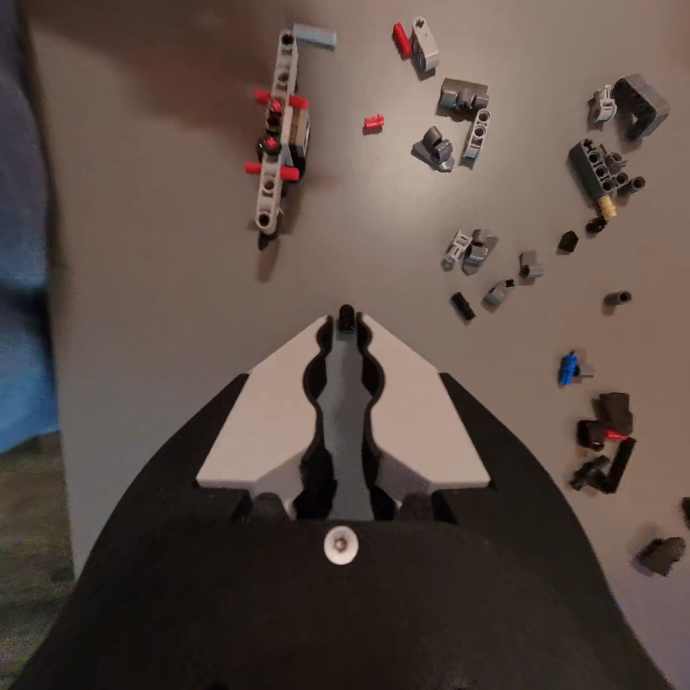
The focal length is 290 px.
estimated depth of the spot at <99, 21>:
15.4 cm
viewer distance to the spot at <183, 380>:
15.6 cm
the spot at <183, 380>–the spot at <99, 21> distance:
19.6 cm
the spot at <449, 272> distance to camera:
15.8 cm
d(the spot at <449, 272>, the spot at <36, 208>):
21.4 cm
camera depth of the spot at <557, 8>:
15.7 cm
